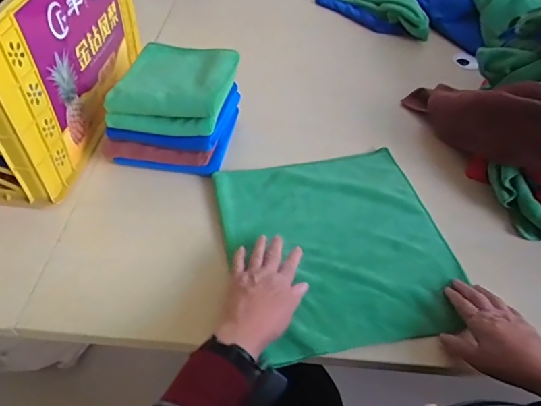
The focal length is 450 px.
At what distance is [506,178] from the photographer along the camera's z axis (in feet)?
2.333

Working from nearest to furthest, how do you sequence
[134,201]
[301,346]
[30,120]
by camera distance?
[301,346] → [30,120] → [134,201]

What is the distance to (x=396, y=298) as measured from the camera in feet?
1.975

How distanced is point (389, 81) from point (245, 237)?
27.45 inches

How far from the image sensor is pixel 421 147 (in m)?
0.869

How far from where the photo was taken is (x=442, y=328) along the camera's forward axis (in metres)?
0.580

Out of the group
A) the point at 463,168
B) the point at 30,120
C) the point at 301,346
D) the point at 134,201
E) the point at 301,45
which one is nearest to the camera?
the point at 301,346

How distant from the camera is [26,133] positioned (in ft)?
2.011

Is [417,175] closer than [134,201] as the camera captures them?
No

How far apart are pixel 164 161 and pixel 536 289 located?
0.656m

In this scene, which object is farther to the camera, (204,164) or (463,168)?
(463,168)

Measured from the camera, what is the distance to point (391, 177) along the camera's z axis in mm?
746

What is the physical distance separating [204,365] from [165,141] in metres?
0.377

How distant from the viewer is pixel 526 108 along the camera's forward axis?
0.702 m

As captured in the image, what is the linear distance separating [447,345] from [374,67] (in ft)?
2.563

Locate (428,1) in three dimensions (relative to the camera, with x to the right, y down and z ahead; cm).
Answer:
(41.4, -53.2, 117.9)

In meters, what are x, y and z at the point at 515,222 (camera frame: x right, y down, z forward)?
(0.388, 0.030, 0.709)

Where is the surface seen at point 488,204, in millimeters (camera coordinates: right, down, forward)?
(368, 3, 755)

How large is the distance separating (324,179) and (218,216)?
0.189 m

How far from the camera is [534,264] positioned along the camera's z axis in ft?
2.384

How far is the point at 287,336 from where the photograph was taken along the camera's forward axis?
1.813 feet

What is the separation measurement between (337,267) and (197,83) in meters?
0.347

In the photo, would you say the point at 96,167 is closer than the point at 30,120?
No
